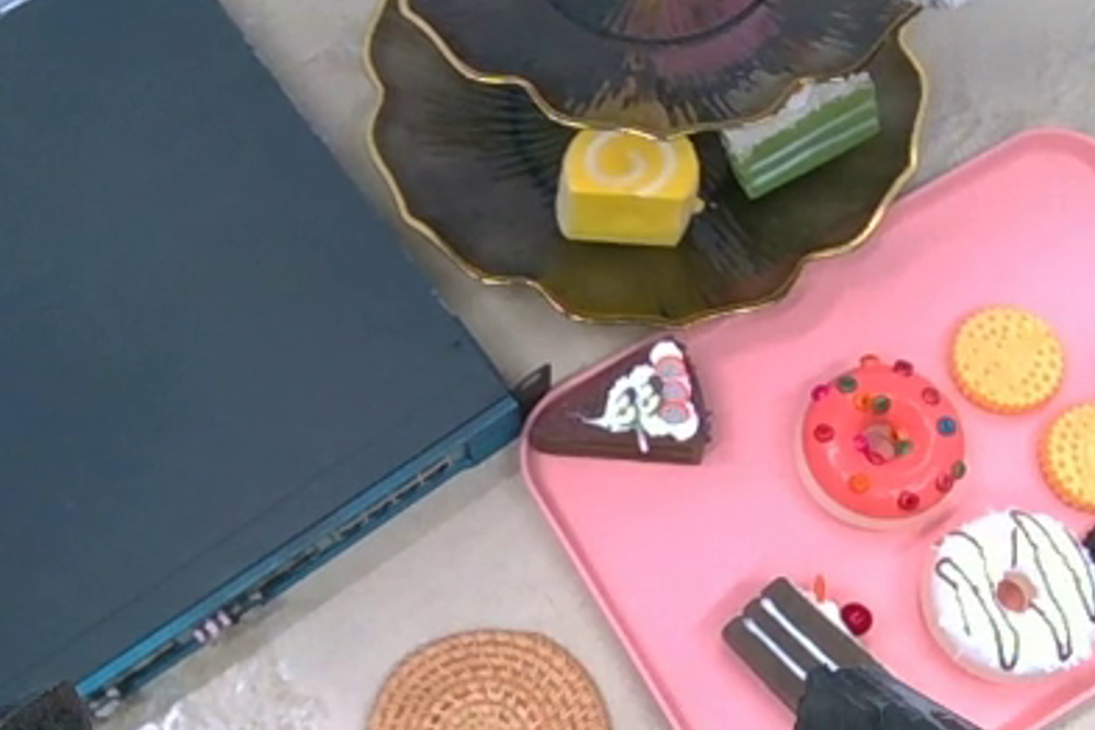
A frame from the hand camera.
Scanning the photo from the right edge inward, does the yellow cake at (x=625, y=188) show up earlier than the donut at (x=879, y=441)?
No.
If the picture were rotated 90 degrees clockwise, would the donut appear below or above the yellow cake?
Below.
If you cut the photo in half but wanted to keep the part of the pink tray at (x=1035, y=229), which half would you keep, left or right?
Right.
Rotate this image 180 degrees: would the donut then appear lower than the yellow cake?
No.
